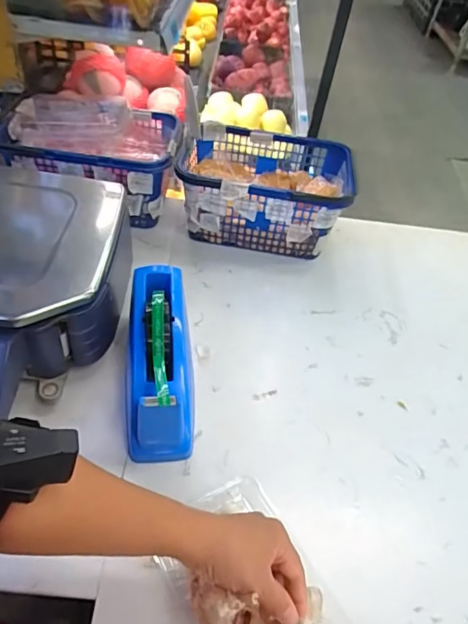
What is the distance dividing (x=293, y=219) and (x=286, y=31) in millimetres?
1876

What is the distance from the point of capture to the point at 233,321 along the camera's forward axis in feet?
2.16

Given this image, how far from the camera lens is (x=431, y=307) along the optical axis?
720 millimetres

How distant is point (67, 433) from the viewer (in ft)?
1.00

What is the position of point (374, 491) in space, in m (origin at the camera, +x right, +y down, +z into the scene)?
(0.155, 0.197, 0.514)

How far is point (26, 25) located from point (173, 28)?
0.24 metres

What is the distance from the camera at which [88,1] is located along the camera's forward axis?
758 mm

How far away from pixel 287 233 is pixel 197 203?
0.15 metres

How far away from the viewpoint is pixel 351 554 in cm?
47.3

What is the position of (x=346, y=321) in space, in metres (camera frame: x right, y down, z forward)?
(0.167, 0.014, 0.688)

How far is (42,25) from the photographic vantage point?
0.75 m

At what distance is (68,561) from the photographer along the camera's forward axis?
0.44m

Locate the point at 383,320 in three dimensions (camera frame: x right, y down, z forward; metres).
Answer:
(0.225, 0.013, 0.697)

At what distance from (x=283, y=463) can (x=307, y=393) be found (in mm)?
105

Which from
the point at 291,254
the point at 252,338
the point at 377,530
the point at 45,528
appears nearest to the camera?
the point at 45,528

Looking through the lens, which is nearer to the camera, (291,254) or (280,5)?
(291,254)

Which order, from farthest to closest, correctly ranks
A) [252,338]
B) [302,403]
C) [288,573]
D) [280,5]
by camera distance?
[280,5] > [252,338] > [302,403] > [288,573]

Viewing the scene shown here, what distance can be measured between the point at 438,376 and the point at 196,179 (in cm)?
43.6

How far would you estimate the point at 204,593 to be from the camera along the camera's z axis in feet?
1.21

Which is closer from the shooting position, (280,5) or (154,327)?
(154,327)

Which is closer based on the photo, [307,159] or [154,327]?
[154,327]

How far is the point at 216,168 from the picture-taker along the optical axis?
0.81m

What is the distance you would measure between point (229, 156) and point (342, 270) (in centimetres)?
28.5
